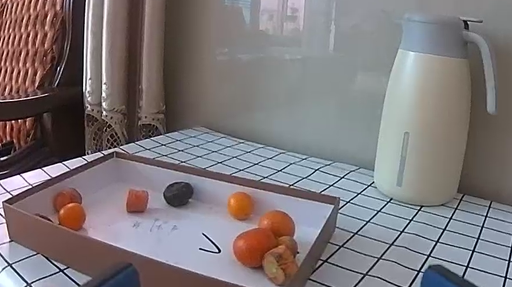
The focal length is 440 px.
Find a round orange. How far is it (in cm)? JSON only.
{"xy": [278, 222], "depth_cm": 46.3}
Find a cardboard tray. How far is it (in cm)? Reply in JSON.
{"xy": [180, 253], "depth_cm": 44.7}
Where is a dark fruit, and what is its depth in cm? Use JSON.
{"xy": [177, 193], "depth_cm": 54.1}
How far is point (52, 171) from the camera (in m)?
0.627
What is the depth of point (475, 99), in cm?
63.5
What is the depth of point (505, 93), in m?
0.610
